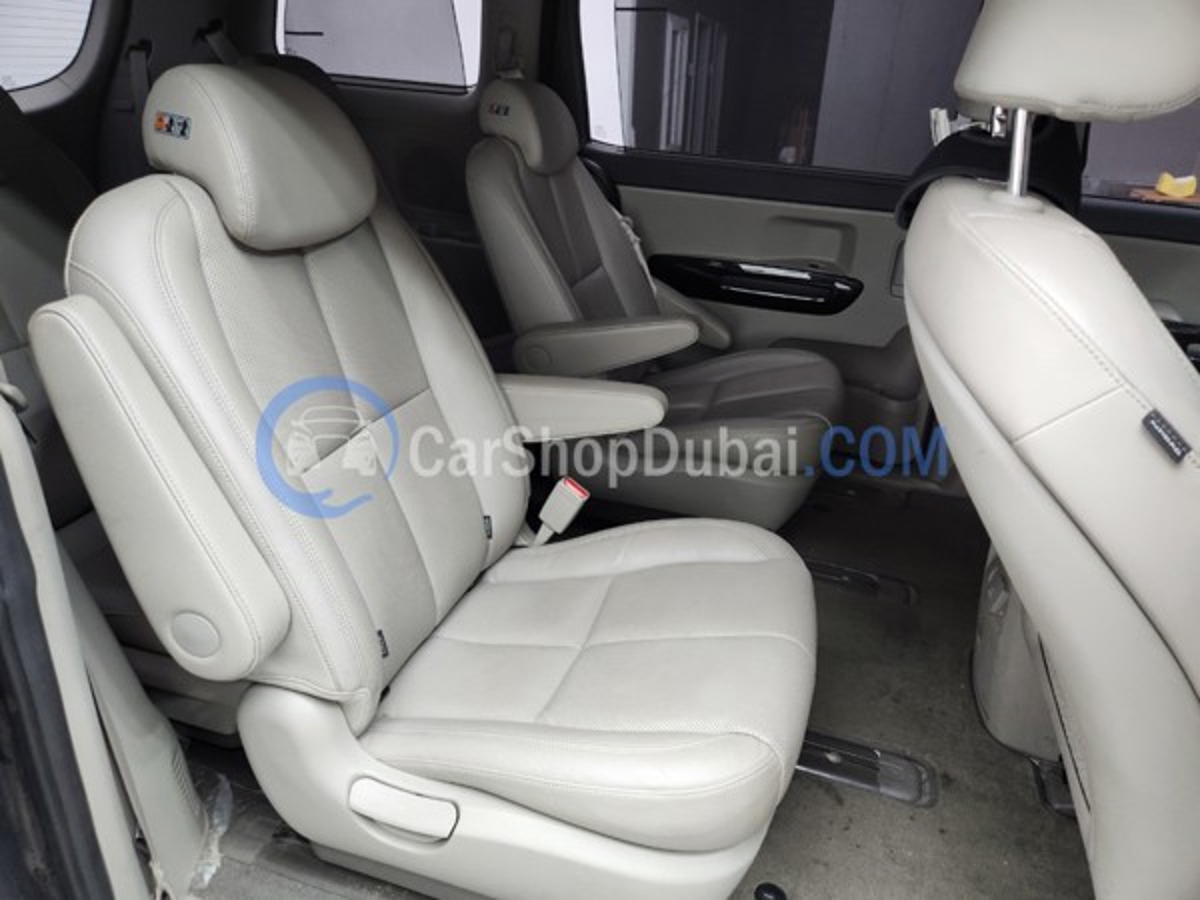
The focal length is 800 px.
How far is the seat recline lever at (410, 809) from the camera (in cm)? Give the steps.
Endpoints: (348, 794), (456, 826)
True size ≈ 13.1 cm
Apparent size = √((456 − 348)² + (826 − 794)²) = 113 px
Depth = focal length × true size / apparent size = 800 × 13.1 / 113 = 92.7 cm
